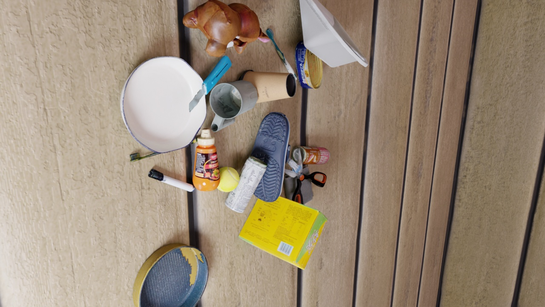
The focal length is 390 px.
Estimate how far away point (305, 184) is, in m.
1.26
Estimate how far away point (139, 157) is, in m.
0.88
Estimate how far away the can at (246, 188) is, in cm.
104.0
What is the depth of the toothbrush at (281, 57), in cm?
111.6
